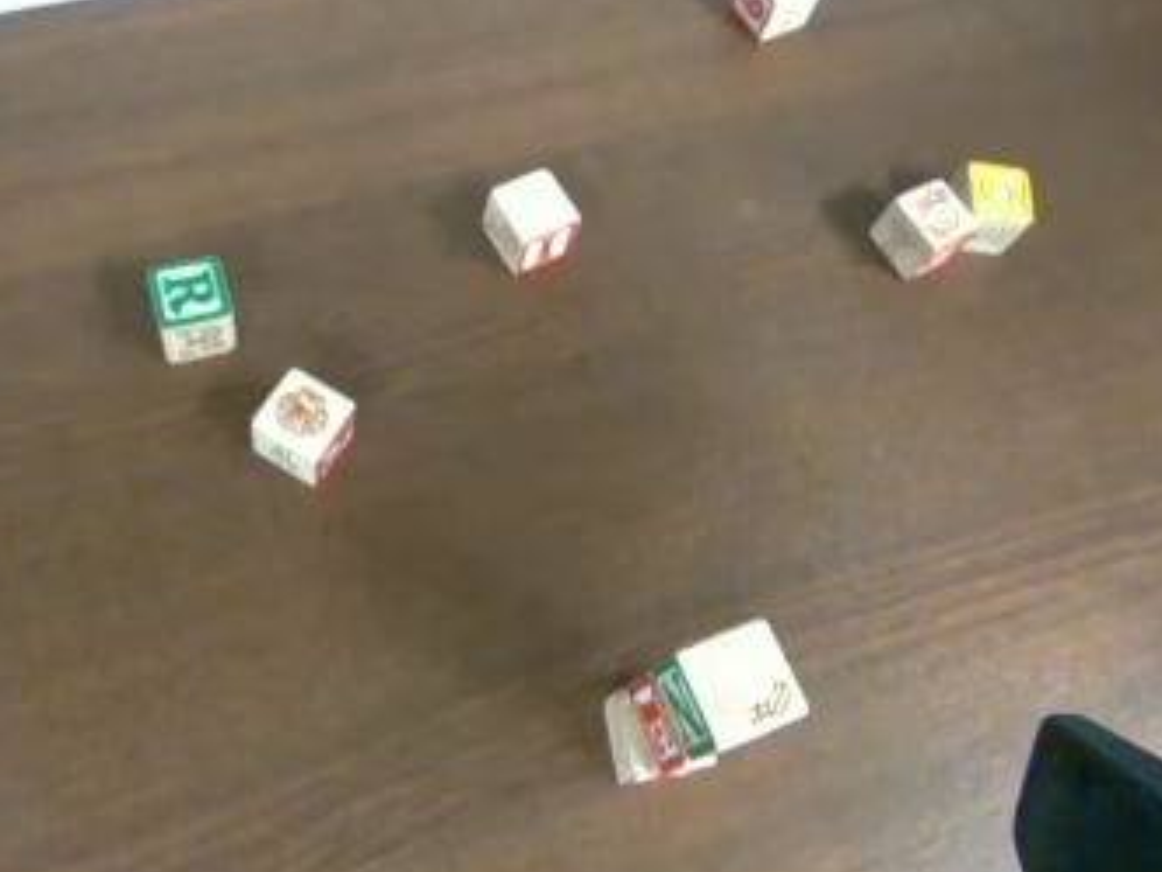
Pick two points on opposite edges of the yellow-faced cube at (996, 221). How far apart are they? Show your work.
True size ≈ 4.4 cm
Edges: (990, 164), (1000, 254)
Size in the image = sqrt((1000 - 990)^2 + (254 - 164)^2) = 91 px
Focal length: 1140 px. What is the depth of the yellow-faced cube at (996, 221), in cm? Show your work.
Depth = focal length * true size / size in the image = 1140 * 4.4 / 91 = 55.1 cm
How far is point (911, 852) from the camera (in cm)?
42.8
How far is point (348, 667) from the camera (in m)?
0.43
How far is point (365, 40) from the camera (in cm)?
56.9
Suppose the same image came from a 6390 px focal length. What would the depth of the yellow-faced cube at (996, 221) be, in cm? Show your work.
Depth = focal length * true size / size in the image = 6390 * 4.4 / 91 = 309.0 cm
